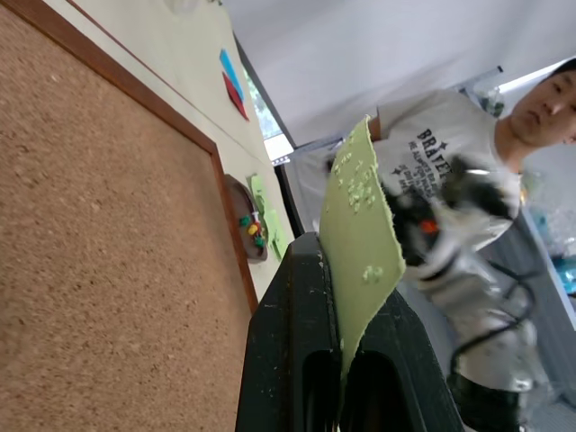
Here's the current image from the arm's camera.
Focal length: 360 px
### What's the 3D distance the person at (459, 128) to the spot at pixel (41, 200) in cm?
I get 94.7 cm.

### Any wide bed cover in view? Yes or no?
No.

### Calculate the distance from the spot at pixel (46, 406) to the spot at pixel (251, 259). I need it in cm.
About 25.1 cm apart.

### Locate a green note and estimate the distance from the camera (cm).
(359, 225), 6.8 cm

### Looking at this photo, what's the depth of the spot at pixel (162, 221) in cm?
About 20.9 cm from the camera.

